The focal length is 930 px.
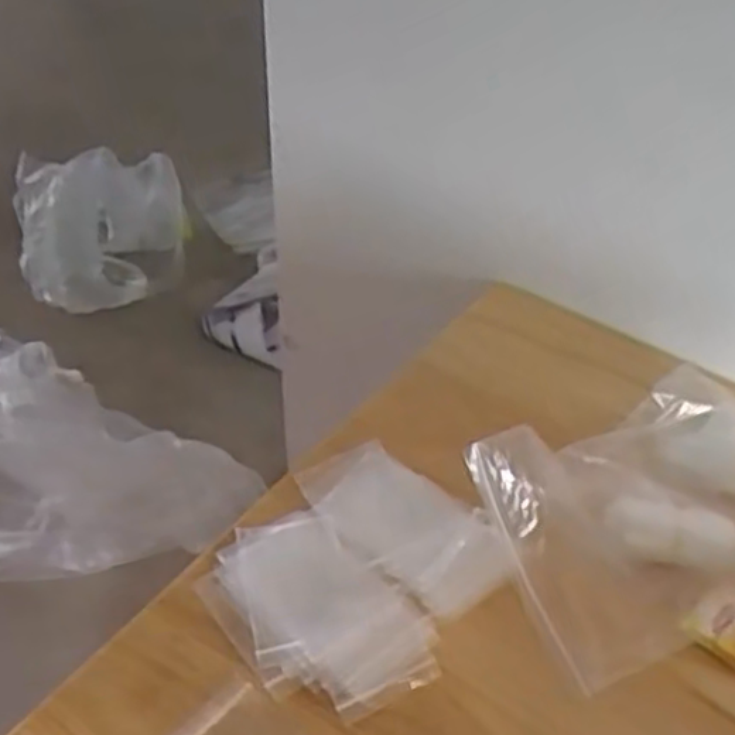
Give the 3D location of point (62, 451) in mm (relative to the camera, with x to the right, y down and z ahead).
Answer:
(-388, 110, 1159)

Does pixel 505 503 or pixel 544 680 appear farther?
pixel 505 503

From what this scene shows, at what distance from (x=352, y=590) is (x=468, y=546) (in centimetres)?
8.0

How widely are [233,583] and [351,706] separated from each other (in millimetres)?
115

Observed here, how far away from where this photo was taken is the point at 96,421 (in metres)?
1.189

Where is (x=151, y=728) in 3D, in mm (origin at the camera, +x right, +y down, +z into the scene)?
(-130, 217, 531)

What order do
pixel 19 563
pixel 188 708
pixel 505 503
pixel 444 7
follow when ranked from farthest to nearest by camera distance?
pixel 19 563, pixel 444 7, pixel 505 503, pixel 188 708

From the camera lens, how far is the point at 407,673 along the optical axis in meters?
0.543

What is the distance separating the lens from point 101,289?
152.7cm

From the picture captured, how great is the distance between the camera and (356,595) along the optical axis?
0.580 metres

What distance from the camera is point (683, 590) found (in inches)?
22.71

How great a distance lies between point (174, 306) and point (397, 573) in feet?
3.427

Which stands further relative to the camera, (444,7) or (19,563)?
(19,563)

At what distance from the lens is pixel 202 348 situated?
1.494 m

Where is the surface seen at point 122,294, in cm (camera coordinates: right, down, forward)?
(-40.5, -11.3, 153.4)

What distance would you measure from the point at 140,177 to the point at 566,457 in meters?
1.097

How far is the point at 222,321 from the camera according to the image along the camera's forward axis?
150.5 centimetres

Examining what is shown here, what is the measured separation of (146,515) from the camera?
116.7cm

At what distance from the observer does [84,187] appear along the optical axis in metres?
1.511

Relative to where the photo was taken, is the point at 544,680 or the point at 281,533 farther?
the point at 281,533

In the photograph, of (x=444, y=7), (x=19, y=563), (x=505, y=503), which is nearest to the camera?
(x=505, y=503)

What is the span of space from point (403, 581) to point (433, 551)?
0.028 metres

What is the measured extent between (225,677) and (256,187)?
1380 mm
